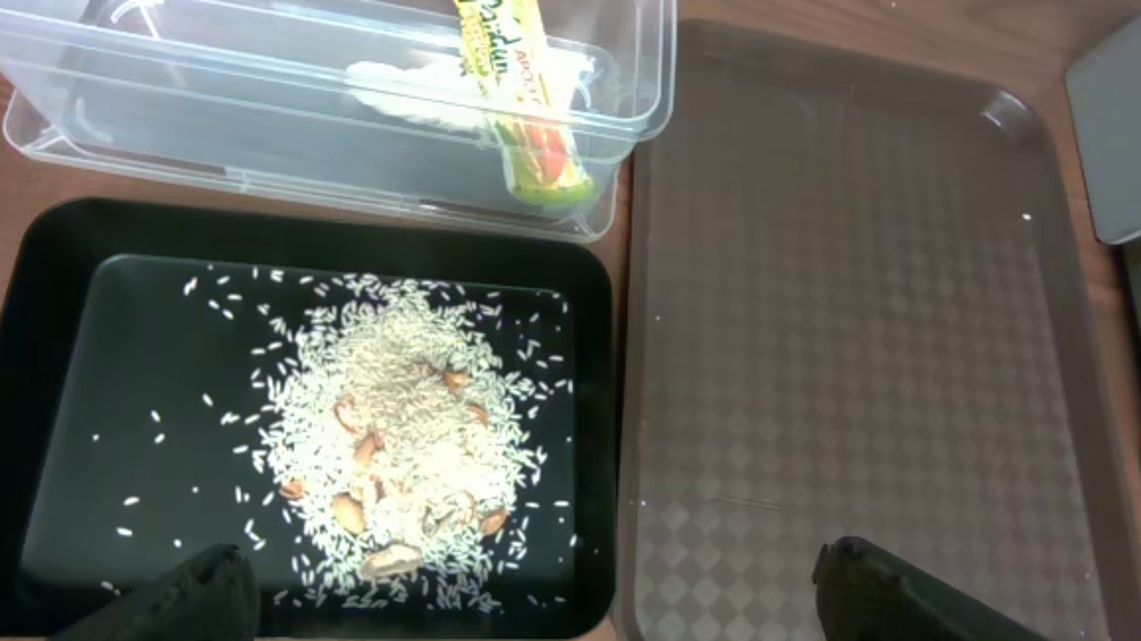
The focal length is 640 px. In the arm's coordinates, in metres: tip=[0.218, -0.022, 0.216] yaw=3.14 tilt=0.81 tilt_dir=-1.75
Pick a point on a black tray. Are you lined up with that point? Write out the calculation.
Black tray: pixel (117, 348)
Where the gripper would land if lowered vertically: (443, 571)
Offset right in the image ~ -0.163 m
Offset up in the image ~ 0.101 m
Image right, in the arm's axes = (cos(yaw), sin(yaw)) = (cos(3.14), sin(3.14)) = (-1.000, 0.002)
Image up, in the arm's axes = (-sin(yaw), cos(yaw)) = (-0.002, -1.000)
Move = offset right * image right + offset up * image up = -0.163 * (-1.000, 0.002) + 0.101 * (-0.002, -1.000) = (0.163, -0.101) m
Target = tip + move = (0.218, -0.022) + (0.163, -0.101) = (0.381, -0.123) m
Length of the move = sqrt(0.163**2 + (-0.101)**2) = 0.192 m
Lined up (within 0.02 m)? 0.192 >= 0.02, so no
